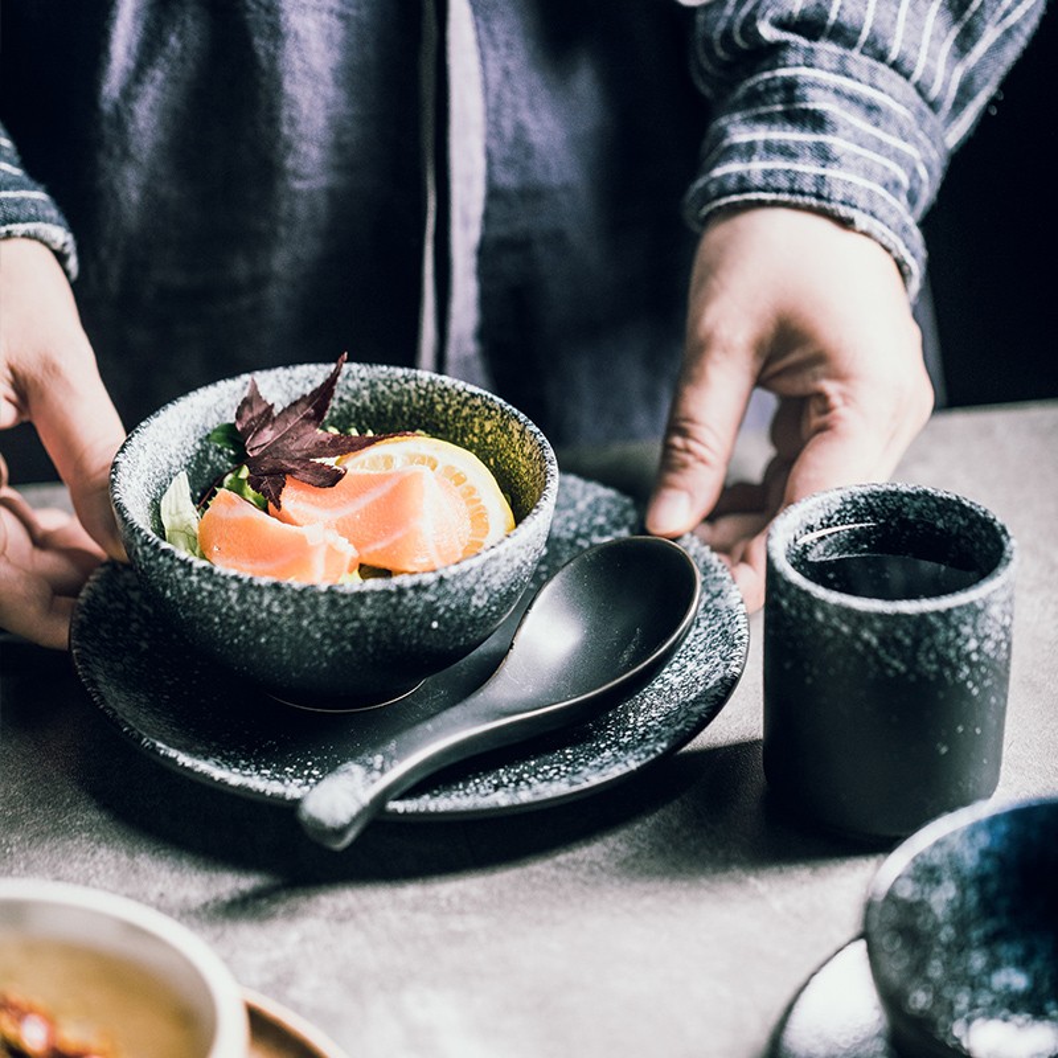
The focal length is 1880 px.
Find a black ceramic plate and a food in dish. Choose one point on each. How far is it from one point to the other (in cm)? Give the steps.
Black ceramic plate: pixel (315, 745), depth ≈ 54.4 cm
Food in dish: pixel (335, 497), depth ≈ 57.1 cm
Gap across the image ≈ 7.2 cm
Depth gap = 57.1 − 54.4 = 2.7 cm
Total distance = √(gap across the image² + depth gap²) = √(7.2² + 2.7²) = 7.7 cm
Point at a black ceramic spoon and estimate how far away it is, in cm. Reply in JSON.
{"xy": [532, 679], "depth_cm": 54.9}
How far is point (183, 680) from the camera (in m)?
0.573
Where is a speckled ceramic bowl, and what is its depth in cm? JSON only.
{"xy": [357, 614], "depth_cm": 51.6}
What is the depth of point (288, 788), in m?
0.516
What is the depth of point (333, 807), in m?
0.487
